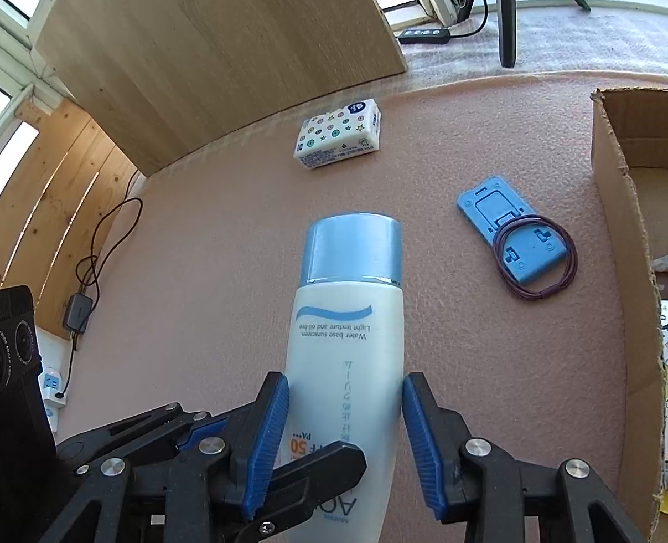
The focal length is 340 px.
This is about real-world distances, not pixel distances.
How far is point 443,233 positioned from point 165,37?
43.2cm

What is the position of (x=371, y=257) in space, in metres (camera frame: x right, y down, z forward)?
(0.013, -0.005, 0.118)

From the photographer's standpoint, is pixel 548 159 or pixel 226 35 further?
pixel 226 35

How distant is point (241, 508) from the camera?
5.9 cm

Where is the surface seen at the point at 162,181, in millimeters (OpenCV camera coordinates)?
(-303, -163, 538)

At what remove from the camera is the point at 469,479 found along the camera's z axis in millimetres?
63

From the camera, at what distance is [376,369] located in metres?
0.106

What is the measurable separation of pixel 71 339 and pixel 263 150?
0.509 meters

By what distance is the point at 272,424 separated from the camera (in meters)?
0.089

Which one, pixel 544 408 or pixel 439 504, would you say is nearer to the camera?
pixel 439 504

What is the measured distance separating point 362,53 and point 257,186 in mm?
186

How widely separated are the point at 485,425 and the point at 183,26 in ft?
1.648

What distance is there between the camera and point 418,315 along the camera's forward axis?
197mm

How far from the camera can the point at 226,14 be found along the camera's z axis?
29.9 cm

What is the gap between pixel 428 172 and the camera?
24.1 cm

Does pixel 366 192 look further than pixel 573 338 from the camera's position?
Yes

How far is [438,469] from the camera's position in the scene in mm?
66

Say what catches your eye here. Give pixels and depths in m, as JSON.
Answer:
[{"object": "counter", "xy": [209, 241], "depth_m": 0.353}, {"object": "box", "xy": [619, 252], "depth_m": 0.131}, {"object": "bottle", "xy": [347, 346], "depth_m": 0.108}]
